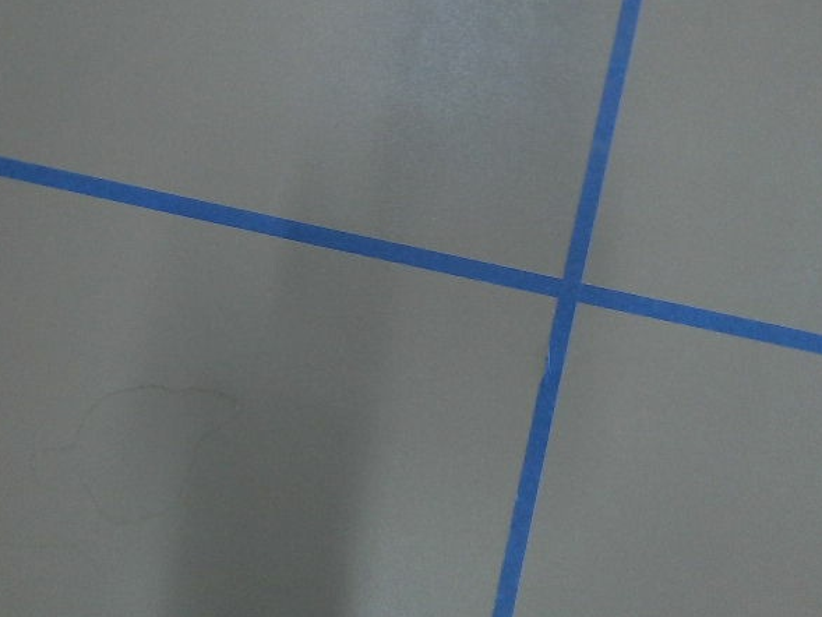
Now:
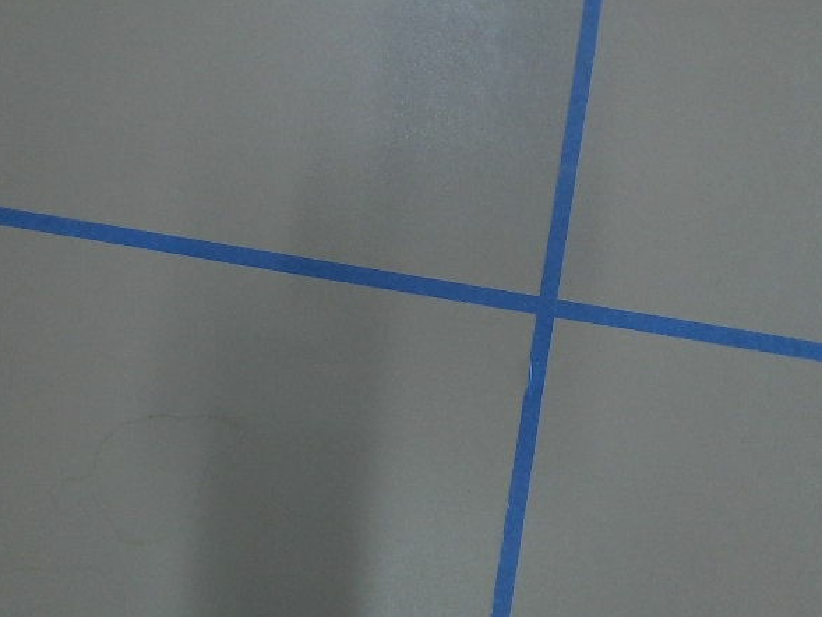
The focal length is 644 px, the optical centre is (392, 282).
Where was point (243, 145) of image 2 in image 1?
[255, 101]
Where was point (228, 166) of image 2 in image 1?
[237, 123]
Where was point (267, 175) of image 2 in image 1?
[278, 134]
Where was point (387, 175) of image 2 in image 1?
[407, 141]
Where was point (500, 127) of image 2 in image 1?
[530, 97]
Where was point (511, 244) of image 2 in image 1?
[535, 223]
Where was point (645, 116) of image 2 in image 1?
[685, 94]
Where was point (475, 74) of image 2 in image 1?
[506, 39]
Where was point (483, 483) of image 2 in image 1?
[492, 474]
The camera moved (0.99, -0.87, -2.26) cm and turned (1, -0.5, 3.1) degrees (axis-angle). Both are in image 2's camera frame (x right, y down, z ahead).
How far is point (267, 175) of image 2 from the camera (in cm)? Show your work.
In image 1: (278, 134)
Lens distortion: small
With the camera's turn undone = (278, 134) rotated by (-1, 0.5, -3.1) degrees = (277, 152)
Disparity in y = 152 - 175 = -23 px
Pixels from centre = 152 - 282 = -130 px
Depth = (focal length × move down - pixels from centre × move ahead) / disparity = (644 × (-0.87) - (-130) × (-2.26)) / (-23) = (-560.28 - 293.8) / (-23) = -854.08 / (-23) = 37.1 cm
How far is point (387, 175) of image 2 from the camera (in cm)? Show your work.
In image 1: (407, 141)
Lens distortion: small
With the camera's turn undone = (407, 141) rotated by (-1, 0.5, -3.1) degrees = (405, 152)
Disparity in y = 152 - 175 = -23 px
Pixels from centre = 152 - 282 = -130 px
Depth = (focal length × move down - pixels from centre × move ahead) / disparity = (644 × (-0.87) - (-130) × (-2.26)) / (-23) = (-560.28 - 293.8) / (-23) = -854.08 / (-23) = 37.1 cm
